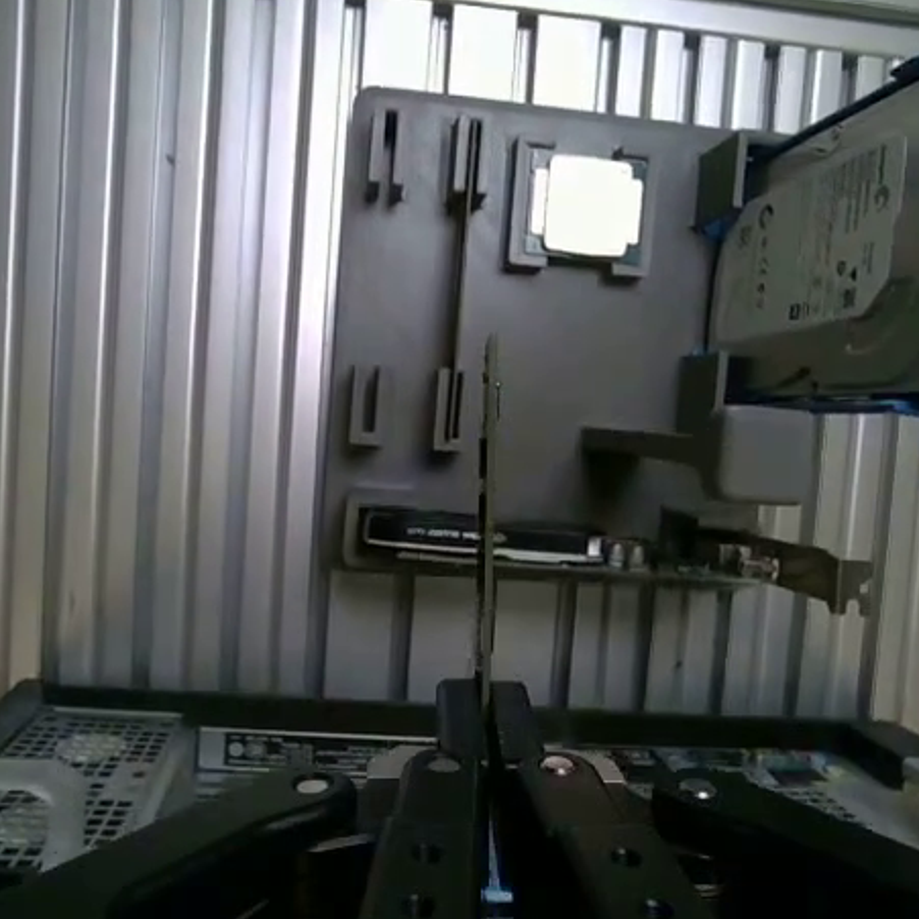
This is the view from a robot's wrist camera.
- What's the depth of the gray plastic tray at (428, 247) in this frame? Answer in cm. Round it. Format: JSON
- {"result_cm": 36}
